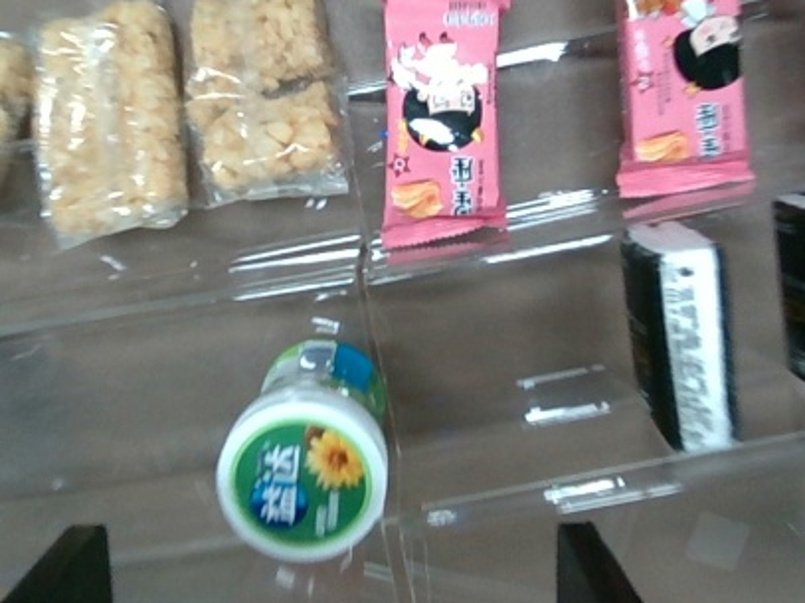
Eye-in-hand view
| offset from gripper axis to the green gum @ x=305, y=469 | 17 mm to the left, then 22 mm down |
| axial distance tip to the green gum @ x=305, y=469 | 86 mm |
